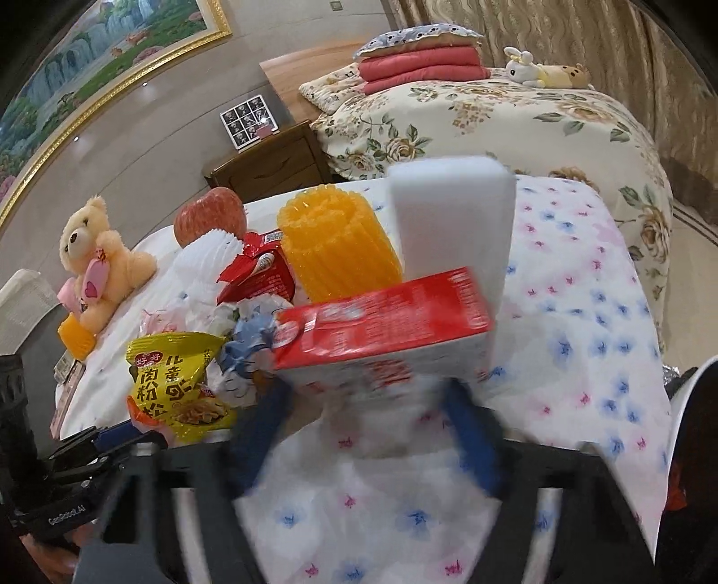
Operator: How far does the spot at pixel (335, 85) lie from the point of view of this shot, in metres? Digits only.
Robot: 1.147
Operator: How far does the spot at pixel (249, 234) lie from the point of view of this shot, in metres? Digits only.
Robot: 0.195
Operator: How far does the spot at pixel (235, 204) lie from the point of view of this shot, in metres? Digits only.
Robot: 0.270
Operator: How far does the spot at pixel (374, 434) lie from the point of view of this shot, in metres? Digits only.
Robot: 0.116
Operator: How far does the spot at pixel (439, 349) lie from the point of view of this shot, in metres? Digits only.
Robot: 0.092
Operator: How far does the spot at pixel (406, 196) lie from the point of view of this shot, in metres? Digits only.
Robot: 0.090
